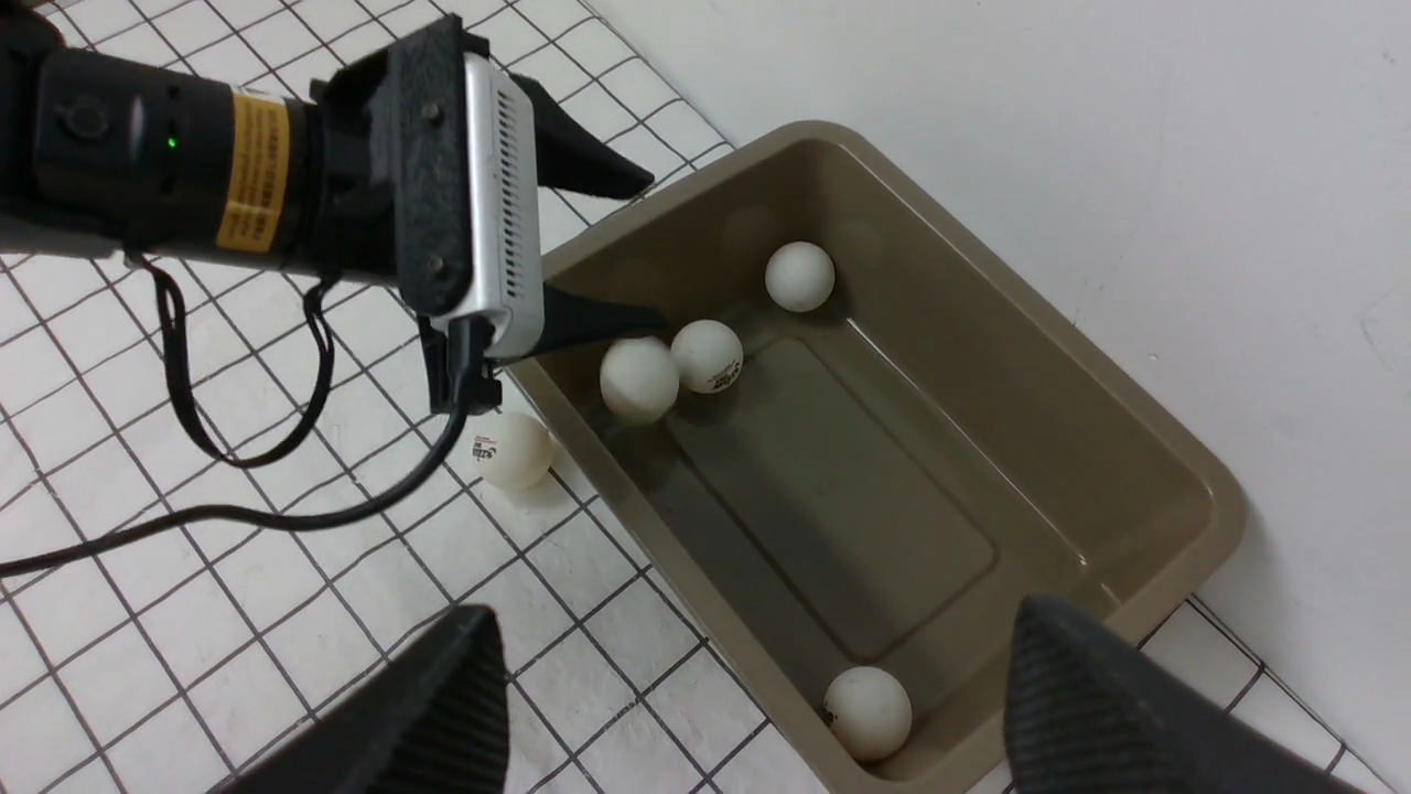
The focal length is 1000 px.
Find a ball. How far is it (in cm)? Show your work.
Position in the image: (864, 701)
Endpoints: (842, 674), (895, 749)
Size in the image = √((895 - 842)² + (749 - 674)²) = 92 px
Real size ≈ 3.9 cm
Depth = focal length × real size / size in the image = 1000 × 3.9 / 92 = 42.4 cm
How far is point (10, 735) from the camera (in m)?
0.450
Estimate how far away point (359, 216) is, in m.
0.309
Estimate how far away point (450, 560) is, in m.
0.505
